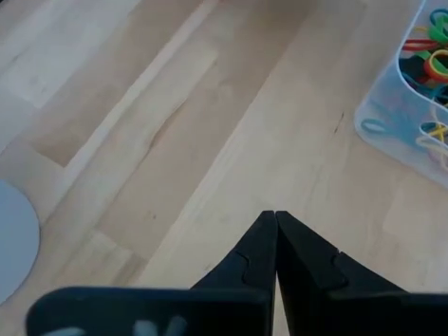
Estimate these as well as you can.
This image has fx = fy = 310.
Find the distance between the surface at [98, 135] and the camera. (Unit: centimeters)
From the lens, the surface at [98, 135] is about 24.8 cm away.
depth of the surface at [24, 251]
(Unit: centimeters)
The camera sees the surface at [24, 251] at a depth of 20.4 cm.
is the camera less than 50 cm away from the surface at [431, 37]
Yes
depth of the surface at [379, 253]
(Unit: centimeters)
The depth of the surface at [379, 253] is 22.9 cm.
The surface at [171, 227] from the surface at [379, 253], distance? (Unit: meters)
The surface at [171, 227] and the surface at [379, 253] sit about 0.159 m from each other.
